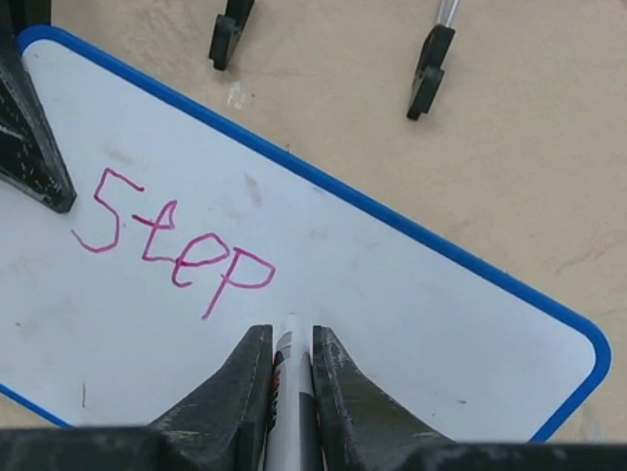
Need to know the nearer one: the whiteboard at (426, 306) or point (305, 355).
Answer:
point (305, 355)
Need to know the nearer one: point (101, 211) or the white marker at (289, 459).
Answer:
the white marker at (289, 459)
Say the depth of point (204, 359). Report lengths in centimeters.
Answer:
approximately 27.4 centimeters
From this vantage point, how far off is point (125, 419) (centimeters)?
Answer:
approximately 29.4 centimeters
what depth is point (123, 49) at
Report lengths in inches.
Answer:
approximately 16.4 inches
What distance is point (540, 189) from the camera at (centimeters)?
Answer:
approximately 40.2 centimeters
